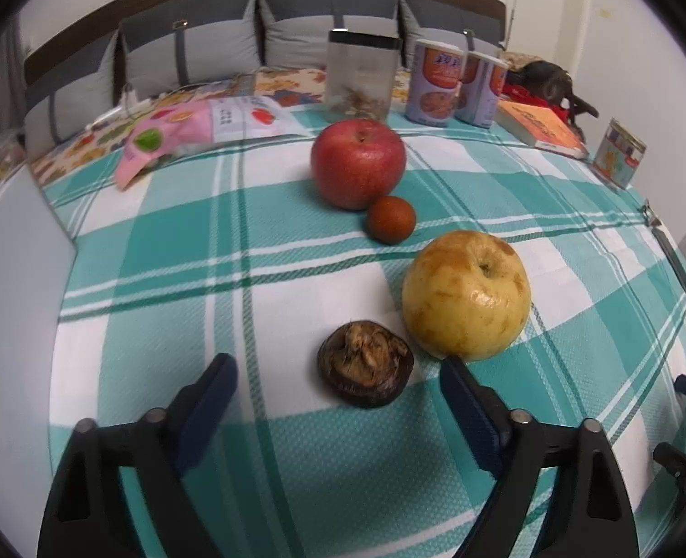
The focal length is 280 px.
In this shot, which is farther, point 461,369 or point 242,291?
point 242,291

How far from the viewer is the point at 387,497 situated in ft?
0.304

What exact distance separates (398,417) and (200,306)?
0.393 ft

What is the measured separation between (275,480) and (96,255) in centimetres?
21.3

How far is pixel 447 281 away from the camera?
4.13 inches

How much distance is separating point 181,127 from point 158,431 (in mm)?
276

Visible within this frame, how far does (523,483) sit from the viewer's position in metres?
0.042

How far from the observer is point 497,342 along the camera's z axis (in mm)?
102

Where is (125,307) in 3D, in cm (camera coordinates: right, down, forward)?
(-13.7, 1.8, 13.9)

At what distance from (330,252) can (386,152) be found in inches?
3.02

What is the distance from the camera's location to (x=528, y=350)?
137mm

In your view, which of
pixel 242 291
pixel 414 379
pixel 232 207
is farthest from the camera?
pixel 232 207

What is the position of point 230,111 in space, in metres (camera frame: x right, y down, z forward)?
(-0.116, -0.174, 0.237)

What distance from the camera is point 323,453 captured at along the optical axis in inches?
4.11

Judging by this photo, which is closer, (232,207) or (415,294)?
(415,294)

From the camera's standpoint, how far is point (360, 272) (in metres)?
0.165

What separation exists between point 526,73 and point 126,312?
1560 mm

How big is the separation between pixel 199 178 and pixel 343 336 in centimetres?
20.8

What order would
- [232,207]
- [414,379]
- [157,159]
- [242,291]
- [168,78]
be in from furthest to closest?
[168,78], [157,159], [232,207], [242,291], [414,379]

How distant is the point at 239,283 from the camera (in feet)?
0.512

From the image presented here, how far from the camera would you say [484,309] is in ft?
0.327

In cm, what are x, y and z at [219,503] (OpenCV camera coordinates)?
(-5.3, 9.8, 8.4)

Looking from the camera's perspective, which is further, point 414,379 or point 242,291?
point 242,291
